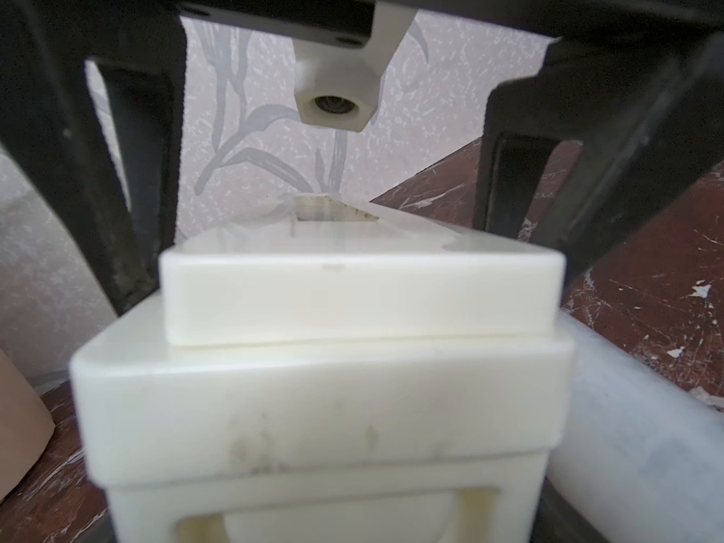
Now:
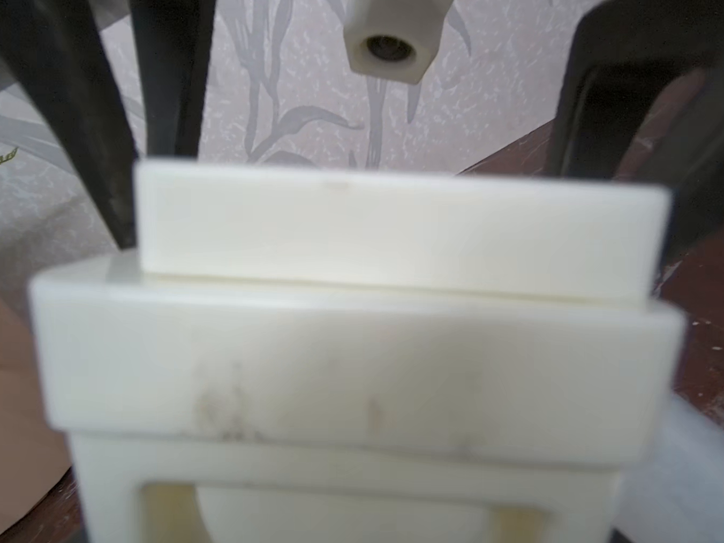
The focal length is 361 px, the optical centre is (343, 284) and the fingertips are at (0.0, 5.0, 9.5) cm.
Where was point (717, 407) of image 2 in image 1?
[637, 354]
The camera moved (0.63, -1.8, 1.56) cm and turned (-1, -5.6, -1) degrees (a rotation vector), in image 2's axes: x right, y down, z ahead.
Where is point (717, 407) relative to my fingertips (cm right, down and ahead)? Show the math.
Match in image 1: (637, 354)
Lens distortion: small
Corrected for the turn = (637, 354) rotated by (1, 5.6, 1) degrees = (698, 359)
Parallax in y = 359 - 407 = -48 px
Pixels from centre = 359 - 284 = 75 px
Depth = (focal length * move down - pixels from centre * move ahead) / parallax = (361 * (-1.8) - 75 * 1.56) / (-48) = (-649.8 - 117) / (-48) = -766.8 / (-48) = 16.0 cm
Right of the camera ~ 16.6 cm
Down from the camera ~ 5.1 cm
Offset = (right, down, depth) - fingertips = (16.6, 5.1, 16.0) - (0.0, 5.0, 9.5) = (16.6, 0.1, 6.5) cm
Between the fingers? no
